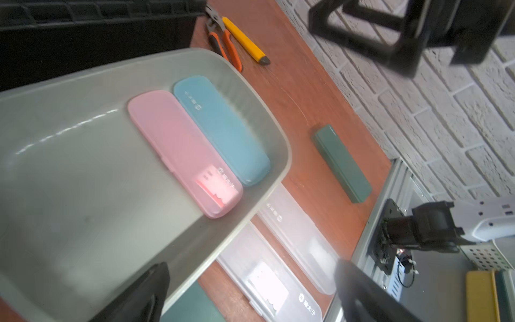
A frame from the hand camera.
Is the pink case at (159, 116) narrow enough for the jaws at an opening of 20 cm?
Yes.
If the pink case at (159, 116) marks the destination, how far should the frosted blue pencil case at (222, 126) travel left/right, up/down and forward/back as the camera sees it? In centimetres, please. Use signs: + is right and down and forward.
(-9.0, -0.5, -4.9)
